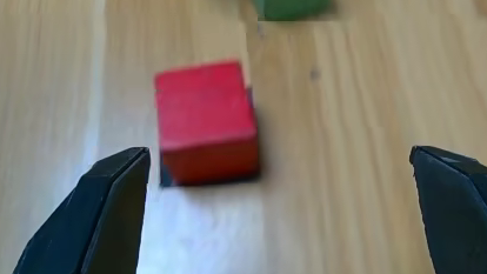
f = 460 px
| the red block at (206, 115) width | 4cm |
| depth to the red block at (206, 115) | 20cm |
